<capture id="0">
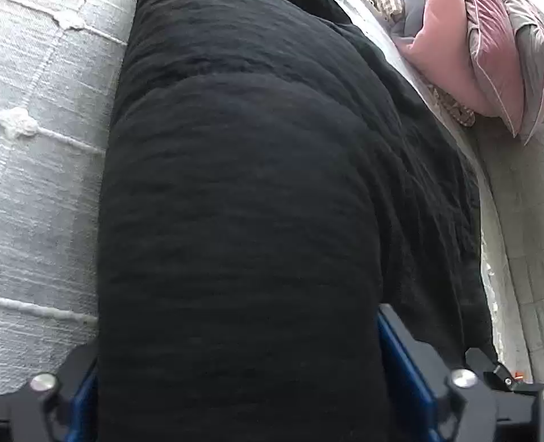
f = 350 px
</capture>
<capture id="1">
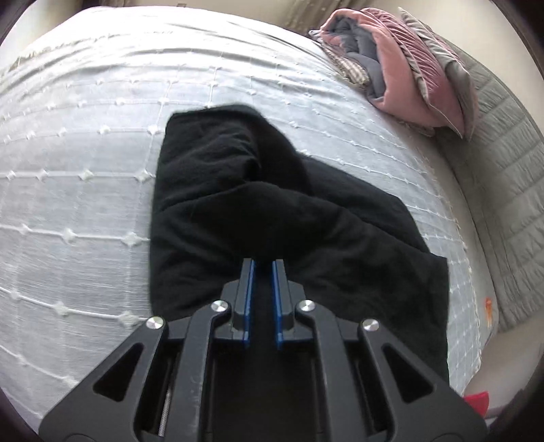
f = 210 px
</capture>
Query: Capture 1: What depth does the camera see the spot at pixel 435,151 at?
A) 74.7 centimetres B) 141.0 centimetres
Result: A
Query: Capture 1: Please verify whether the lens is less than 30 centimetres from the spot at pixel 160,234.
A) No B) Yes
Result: B
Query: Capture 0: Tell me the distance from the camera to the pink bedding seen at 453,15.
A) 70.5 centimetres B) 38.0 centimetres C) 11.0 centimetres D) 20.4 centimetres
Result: A
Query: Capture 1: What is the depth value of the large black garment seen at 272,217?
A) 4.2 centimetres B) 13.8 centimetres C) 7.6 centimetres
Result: B
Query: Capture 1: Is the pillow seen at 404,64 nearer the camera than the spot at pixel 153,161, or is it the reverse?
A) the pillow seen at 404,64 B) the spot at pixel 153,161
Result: B
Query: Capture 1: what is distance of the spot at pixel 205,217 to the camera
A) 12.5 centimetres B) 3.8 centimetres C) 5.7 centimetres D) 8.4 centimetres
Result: A
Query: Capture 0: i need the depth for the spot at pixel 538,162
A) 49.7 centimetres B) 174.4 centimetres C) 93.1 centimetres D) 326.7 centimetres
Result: C
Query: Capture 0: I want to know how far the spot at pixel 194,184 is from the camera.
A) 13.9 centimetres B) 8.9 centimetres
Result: B
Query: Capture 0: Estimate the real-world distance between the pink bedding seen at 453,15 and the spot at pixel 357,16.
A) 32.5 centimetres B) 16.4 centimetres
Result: A
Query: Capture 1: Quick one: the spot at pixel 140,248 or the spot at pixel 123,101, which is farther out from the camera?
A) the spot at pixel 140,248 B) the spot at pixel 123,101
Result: B
